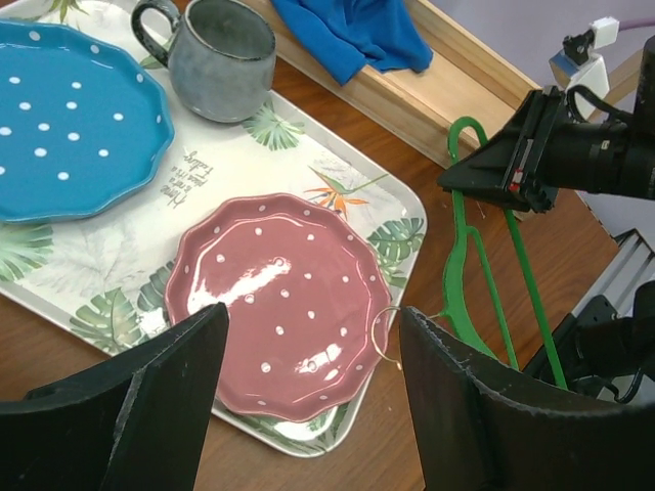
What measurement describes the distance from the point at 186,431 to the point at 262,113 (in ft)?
1.276

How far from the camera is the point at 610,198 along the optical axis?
2.178 ft

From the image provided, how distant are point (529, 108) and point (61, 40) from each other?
16.68 inches

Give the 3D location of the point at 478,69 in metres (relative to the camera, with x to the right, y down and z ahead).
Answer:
(0.231, -0.288, 0.634)

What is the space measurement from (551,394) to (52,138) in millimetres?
387

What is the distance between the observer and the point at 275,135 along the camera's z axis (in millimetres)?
432

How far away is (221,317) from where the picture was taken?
138 millimetres

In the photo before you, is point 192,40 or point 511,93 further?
point 511,93

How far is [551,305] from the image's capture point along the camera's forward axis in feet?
1.680

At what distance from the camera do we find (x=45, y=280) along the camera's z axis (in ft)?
0.952

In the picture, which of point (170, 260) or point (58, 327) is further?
point (170, 260)

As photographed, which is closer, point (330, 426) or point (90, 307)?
point (90, 307)

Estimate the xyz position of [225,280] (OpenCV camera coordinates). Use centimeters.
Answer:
(-9.1, 2.7, 33.4)

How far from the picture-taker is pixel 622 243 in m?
0.652

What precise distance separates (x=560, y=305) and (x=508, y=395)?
0.525m

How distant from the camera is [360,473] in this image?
0.331 m

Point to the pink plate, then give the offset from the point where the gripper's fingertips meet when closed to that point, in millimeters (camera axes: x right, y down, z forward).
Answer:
(277, 301), offset (-41, 21, 198)

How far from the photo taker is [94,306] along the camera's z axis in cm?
29.6
